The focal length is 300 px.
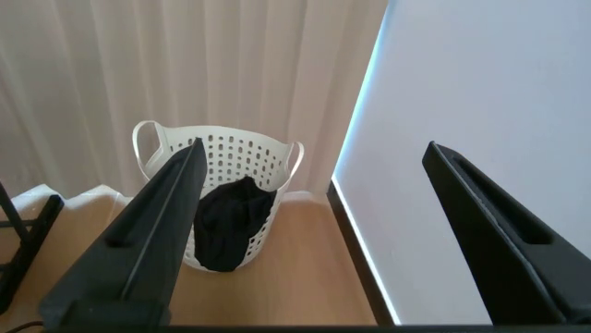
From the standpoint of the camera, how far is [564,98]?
42.2cm

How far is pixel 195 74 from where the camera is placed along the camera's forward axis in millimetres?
868

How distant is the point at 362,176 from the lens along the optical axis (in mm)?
999

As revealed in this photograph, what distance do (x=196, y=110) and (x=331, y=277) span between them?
2.264ft

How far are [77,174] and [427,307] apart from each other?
1137 millimetres

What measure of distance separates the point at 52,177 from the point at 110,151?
21.0cm

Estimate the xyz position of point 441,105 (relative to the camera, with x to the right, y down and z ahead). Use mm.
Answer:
(317, -136, 652)

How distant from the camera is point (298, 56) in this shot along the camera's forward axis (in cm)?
88.1

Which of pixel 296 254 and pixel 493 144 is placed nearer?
pixel 493 144

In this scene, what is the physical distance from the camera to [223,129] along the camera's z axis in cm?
100.0

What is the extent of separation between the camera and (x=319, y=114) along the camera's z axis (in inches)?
40.97

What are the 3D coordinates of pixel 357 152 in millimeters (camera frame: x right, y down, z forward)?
(212, -55, 1037)

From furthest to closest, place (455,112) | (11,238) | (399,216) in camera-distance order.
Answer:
(11,238)
(399,216)
(455,112)

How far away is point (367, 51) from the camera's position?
89.5 cm

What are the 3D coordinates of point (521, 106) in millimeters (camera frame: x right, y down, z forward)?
(365, -100, 482)

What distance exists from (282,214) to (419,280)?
22.82 inches

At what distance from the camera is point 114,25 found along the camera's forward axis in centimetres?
74.9

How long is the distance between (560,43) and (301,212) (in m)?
0.92

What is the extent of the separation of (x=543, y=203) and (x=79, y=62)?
108.5 cm

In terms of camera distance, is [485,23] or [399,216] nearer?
[485,23]

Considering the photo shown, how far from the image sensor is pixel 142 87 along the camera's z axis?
2.904 ft

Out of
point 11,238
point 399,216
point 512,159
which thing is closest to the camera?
point 512,159

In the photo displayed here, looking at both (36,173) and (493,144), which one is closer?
(493,144)
